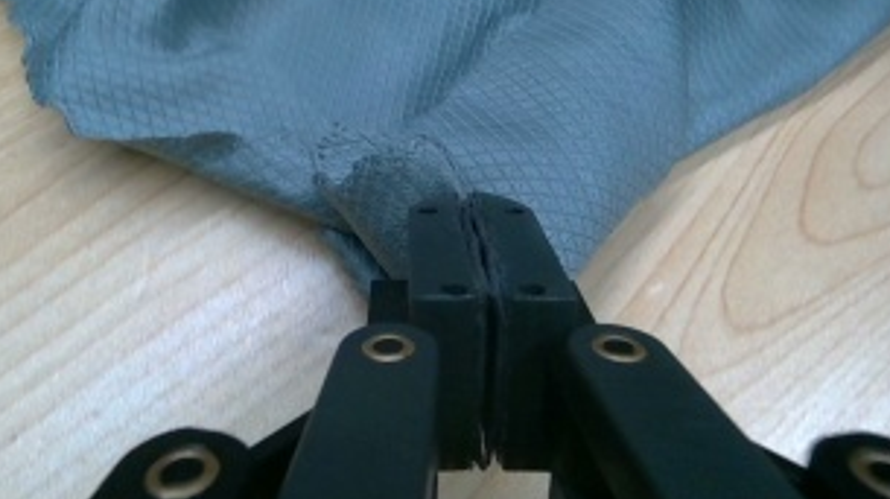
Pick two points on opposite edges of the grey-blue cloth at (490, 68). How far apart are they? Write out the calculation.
True size ≈ 19.6 cm
Edge pixels: (27, 68), (830, 68)
Size in pixels = 830 − 27 = 803 px
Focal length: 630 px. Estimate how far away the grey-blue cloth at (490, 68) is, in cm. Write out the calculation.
Depth = focal length × true size ÷ size in pixels = 630 × 19.6 ÷ 803 = 15.4 cm
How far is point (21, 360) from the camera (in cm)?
12.6
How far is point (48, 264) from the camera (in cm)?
13.6
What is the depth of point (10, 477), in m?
0.12
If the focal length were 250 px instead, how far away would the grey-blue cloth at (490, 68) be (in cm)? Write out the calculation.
Depth = focal length × true size ÷ size in pixels = 250 × 19.6 ÷ 803 = 6.1 cm
